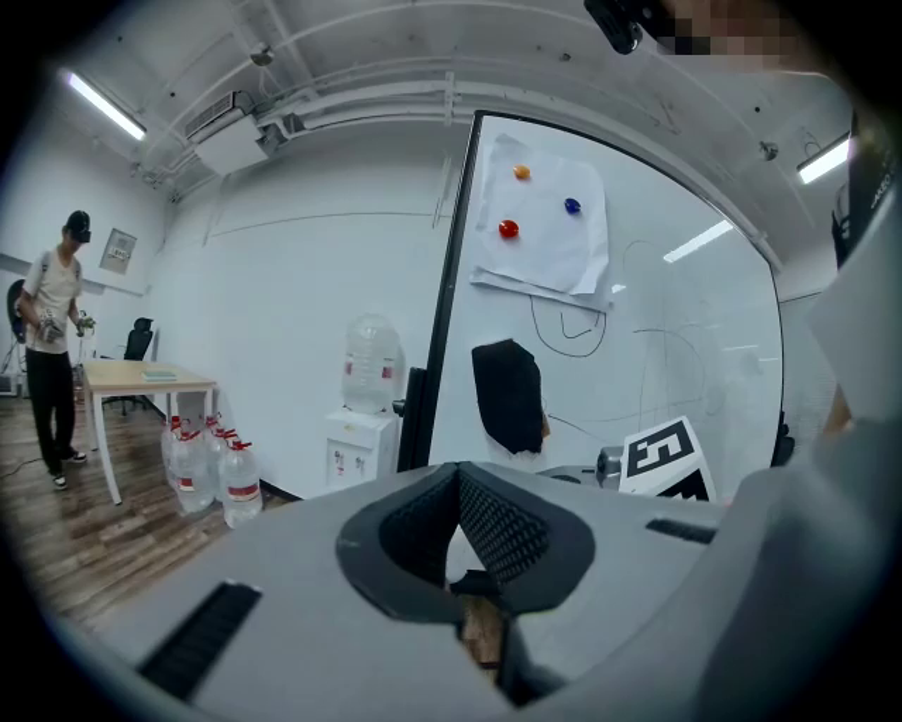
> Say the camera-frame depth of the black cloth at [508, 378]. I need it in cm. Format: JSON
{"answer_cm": 22.8}
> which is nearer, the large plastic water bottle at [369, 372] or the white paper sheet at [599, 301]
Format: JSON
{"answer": "white paper sheet"}
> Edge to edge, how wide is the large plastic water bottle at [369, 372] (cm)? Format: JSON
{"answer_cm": 25.6}
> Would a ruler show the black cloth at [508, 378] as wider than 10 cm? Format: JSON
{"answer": false}
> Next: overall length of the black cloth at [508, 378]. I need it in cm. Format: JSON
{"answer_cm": 12.8}
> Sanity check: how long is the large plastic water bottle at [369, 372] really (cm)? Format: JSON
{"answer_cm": 49.8}
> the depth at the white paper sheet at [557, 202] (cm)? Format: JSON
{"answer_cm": 28.5}
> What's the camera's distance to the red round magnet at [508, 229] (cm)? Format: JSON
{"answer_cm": 27.6}
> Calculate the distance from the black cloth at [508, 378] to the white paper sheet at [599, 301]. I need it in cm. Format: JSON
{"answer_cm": 19.4}
